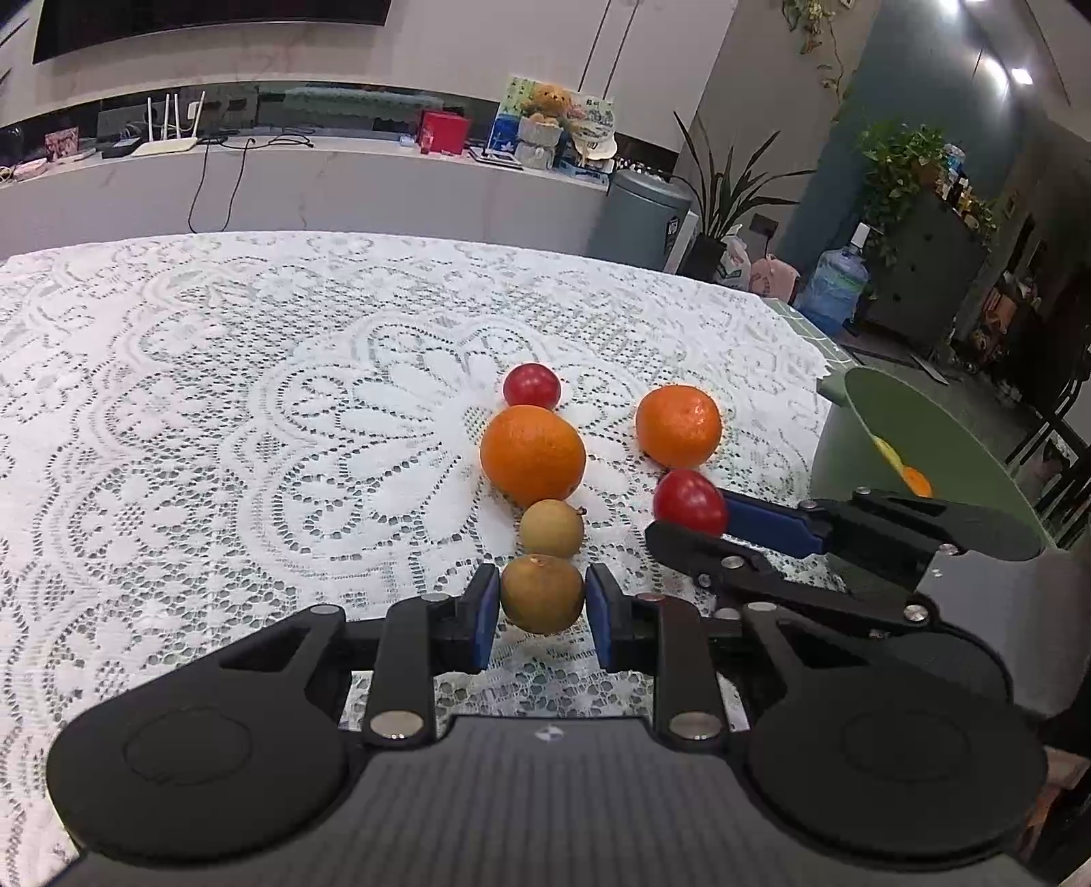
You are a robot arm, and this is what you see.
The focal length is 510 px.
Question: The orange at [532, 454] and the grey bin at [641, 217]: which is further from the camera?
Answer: the grey bin

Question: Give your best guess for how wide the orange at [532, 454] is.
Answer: 1.8 inches

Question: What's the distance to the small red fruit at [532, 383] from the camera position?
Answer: 10.4 inches

